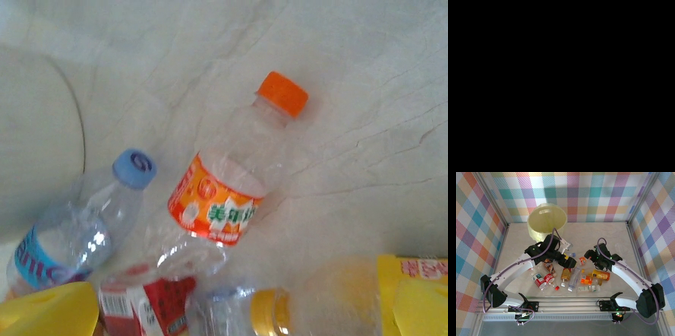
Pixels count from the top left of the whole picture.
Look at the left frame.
Question: How far must you still advance to be level with the blue-capped bottle @ (x=76, y=228)? Use millimeters.
Answer: Approx. 147 mm

Question: Lateral offset, tool tip to the blue-capped bottle @ (x=76, y=228)? Use millimeters.
Answer: Left 145 mm

Question: Along the approach vector, what's the offset from the TCP to the orange-capped bottle @ (x=228, y=190)? Use millimeters.
Answer: Approx. 92 mm

